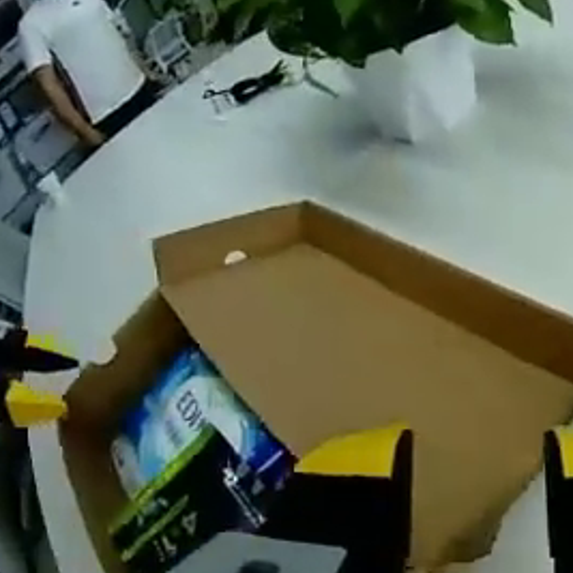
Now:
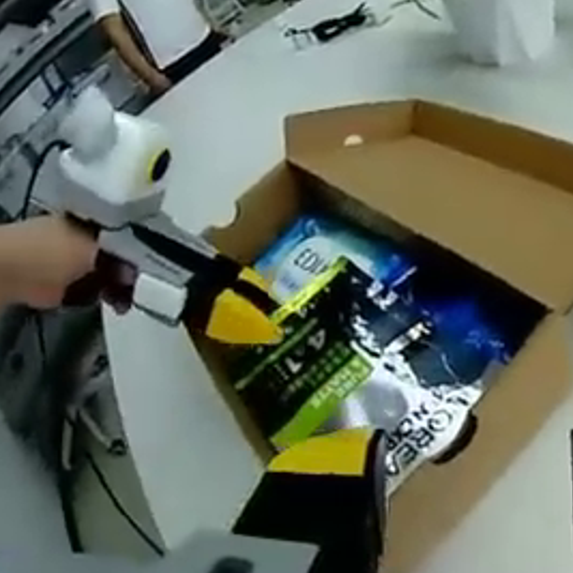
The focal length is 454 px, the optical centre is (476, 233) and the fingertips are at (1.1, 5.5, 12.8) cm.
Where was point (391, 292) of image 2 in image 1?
[257, 480]
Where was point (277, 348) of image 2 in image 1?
[156, 522]
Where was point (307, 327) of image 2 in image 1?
[180, 504]
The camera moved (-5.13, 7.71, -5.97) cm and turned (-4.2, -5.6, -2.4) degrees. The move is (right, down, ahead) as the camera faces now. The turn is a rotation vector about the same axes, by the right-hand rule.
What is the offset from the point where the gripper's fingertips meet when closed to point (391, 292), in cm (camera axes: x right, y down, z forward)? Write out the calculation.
Same point in image 1: (257, 480)
Lens distortion: too large to triangulate
Depth ≈ 28.0 cm
Right of the camera ≈ -5.4 cm
Down from the camera ≈ 3.7 cm
From the fingertips = (right, down, depth) − fingertips = (-5.4, 3.7, 28.0) − (1.1, 5.5, 12.8) = (-6.5, -1.8, 15.2) cm
Would closing now pinch that exact spot? no
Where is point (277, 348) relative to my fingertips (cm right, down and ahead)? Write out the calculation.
Same point in image 1: (156, 522)
Lens distortion: too large to triangulate
Depth ≈ 26.5 cm
Right of the camera ≈ -12.8 cm
Down from the camera ≈ 7.4 cm
From the fingertips = (right, down, depth) − fingertips = (-12.8, 7.4, 26.5) − (1.1, 5.5, 12.8) = (-13.9, 1.9, 13.7) cm
Would closing now pinch that exact spot? no
